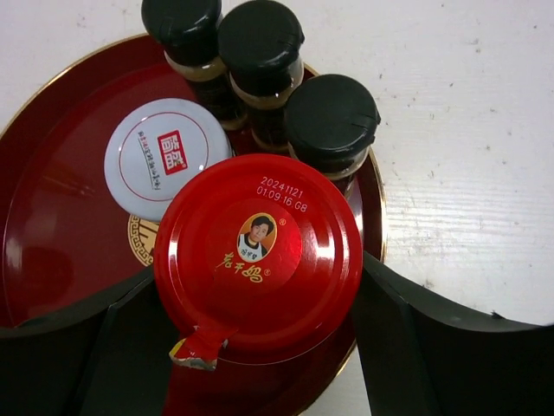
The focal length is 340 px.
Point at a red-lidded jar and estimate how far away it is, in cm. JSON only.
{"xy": [258, 250], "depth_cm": 10.3}
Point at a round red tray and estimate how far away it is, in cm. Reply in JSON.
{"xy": [72, 244], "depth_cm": 26.0}
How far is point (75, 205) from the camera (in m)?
0.267
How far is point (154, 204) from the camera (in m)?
0.155
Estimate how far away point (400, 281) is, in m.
0.101
